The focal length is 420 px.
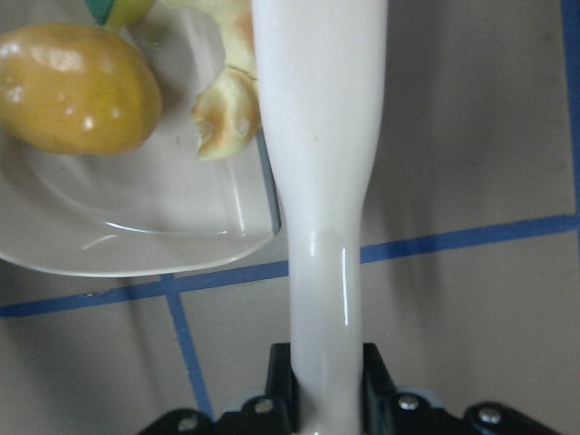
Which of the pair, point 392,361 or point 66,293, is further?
point 66,293

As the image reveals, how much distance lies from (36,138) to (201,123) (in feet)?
0.25

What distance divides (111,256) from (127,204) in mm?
39

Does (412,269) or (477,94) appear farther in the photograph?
(412,269)

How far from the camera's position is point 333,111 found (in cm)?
13.1

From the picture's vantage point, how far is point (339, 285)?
0.442 ft

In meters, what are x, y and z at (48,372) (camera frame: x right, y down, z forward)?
(-0.175, 0.111, 0.302)

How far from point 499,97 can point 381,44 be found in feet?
0.35

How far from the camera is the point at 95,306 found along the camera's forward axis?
281 mm

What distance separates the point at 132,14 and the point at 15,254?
13.7cm

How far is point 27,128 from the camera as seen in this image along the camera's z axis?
0.640ft

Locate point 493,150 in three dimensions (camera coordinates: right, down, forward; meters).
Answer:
(0.104, -0.035, 0.216)

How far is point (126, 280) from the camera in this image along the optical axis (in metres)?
0.27

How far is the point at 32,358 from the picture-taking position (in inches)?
11.86

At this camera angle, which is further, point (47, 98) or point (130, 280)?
point (130, 280)

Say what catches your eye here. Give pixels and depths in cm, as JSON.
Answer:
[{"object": "brush handle", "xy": [317, 181], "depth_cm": 13.3}]

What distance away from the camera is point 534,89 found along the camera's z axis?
20.5cm

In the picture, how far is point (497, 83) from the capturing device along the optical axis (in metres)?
0.21
